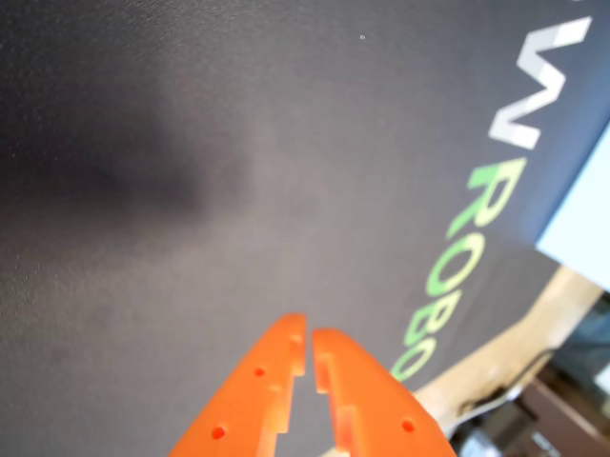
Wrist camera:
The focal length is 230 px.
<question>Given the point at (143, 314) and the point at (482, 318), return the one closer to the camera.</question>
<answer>Should be the point at (143, 314).</answer>
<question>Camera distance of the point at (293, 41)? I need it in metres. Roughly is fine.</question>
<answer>Looks like 0.10 m.</answer>
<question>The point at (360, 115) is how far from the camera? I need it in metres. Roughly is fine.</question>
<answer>0.13 m, roughly.</answer>
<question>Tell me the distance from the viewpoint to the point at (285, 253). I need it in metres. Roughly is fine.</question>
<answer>Looks like 0.15 m.</answer>
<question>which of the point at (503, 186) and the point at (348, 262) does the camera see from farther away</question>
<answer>The point at (503, 186), it's more distant.</answer>
